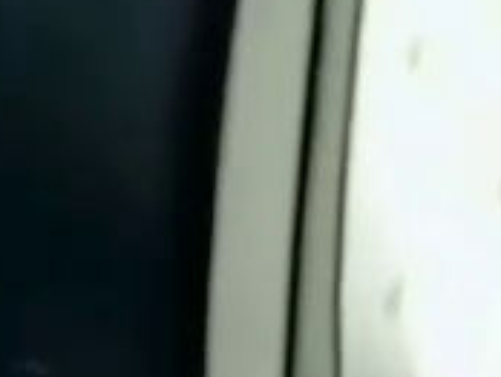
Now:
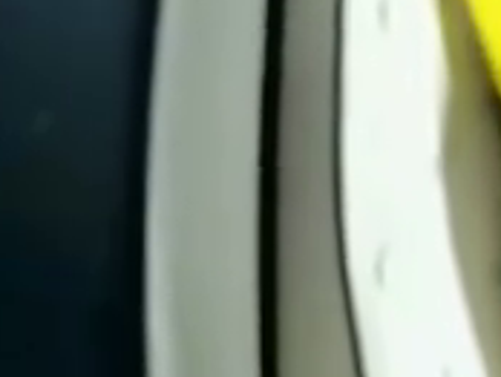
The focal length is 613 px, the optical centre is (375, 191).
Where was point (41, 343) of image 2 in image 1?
[130, 327]
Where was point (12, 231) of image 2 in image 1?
[117, 232]
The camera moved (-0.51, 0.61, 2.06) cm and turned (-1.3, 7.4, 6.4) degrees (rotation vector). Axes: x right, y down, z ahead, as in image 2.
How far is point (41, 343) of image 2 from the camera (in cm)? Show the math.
Same point in image 1: (130, 327)
Lens distortion: too large to triangulate
Depth by eye ≈ 10.0 cm
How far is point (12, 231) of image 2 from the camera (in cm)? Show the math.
Same point in image 1: (117, 232)
Lens distortion: too large to triangulate
Depth by eye ≈ 9.8 cm
